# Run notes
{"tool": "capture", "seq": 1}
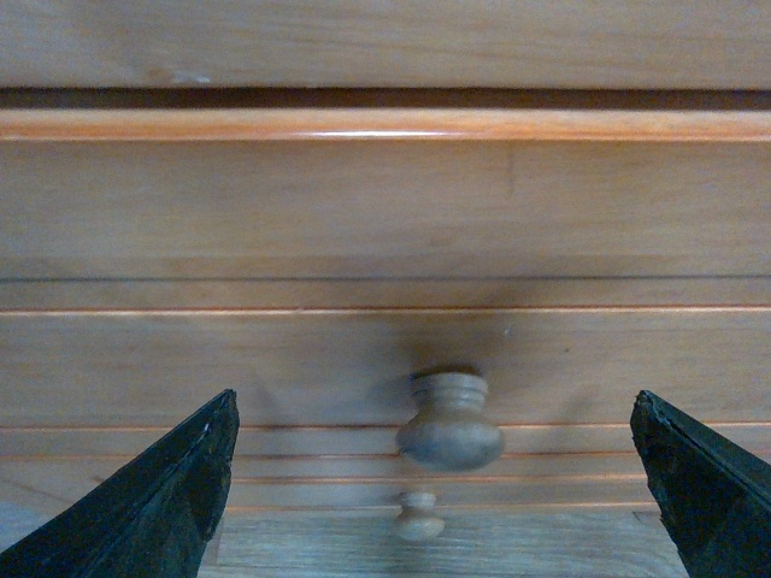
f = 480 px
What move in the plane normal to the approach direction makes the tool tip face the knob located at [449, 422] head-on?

0.6 cm right; 0.4 cm down

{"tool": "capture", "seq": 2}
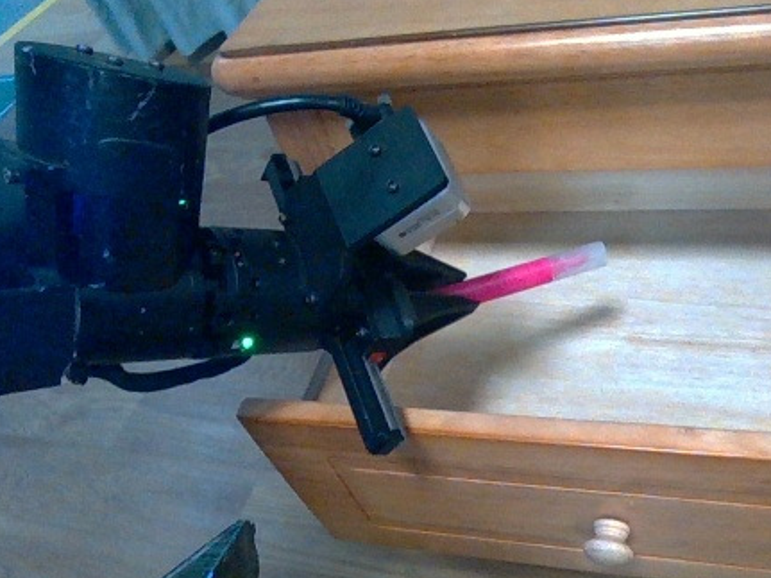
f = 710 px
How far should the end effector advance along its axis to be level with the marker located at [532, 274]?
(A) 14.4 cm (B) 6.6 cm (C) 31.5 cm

C

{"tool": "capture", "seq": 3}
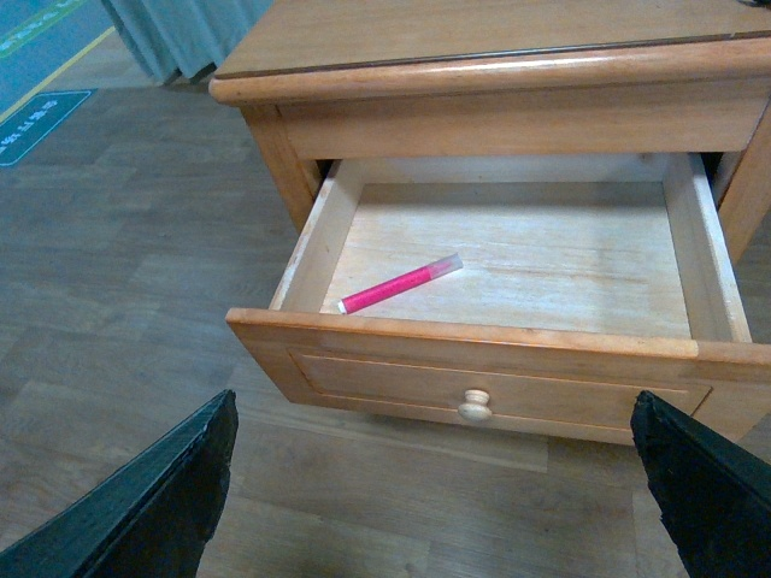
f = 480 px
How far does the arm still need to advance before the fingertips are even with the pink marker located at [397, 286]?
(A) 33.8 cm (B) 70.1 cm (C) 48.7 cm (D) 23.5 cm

A

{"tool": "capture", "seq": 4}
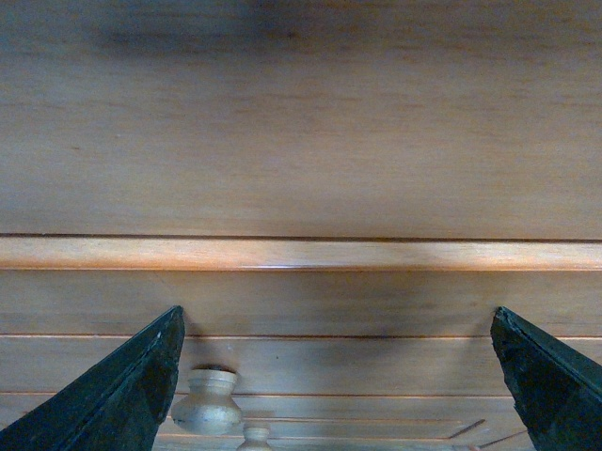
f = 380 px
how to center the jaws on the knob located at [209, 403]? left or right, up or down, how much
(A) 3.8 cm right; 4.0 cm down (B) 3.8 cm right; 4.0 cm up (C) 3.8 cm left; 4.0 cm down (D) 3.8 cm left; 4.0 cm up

C

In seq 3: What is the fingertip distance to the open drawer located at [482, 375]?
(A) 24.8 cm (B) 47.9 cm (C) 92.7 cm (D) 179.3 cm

A

